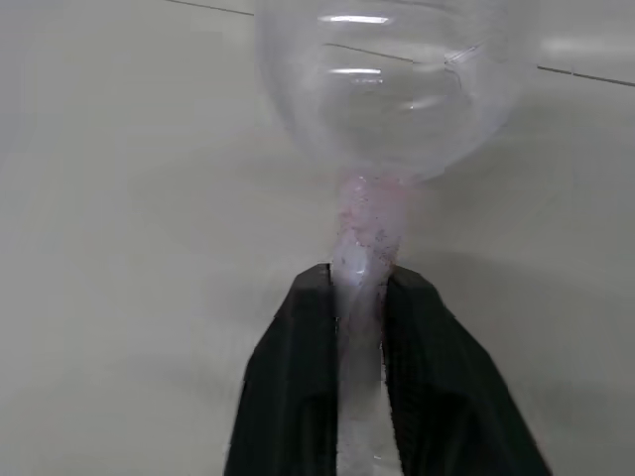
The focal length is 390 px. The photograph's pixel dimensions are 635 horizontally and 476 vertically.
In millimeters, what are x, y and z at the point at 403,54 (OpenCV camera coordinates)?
(34, -69, 147)

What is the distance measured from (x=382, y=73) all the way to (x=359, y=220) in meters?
0.085

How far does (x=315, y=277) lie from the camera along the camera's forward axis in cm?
8.3

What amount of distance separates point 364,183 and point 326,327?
0.121 ft

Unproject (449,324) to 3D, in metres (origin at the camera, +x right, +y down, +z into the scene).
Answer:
(0.024, 0.016, 0.070)

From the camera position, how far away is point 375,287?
8.4cm

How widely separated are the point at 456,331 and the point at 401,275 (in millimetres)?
19

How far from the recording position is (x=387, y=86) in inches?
5.69

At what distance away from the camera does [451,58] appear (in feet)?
0.465

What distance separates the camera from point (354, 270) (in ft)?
0.272

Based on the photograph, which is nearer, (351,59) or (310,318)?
(310,318)

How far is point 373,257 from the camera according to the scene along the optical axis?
8.4 cm

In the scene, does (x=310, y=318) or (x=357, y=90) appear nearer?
(x=310, y=318)

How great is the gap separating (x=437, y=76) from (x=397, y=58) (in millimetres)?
17

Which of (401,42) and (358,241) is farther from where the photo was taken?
(401,42)

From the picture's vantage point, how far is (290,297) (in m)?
0.076

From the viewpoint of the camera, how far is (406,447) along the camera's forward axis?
0.069 meters
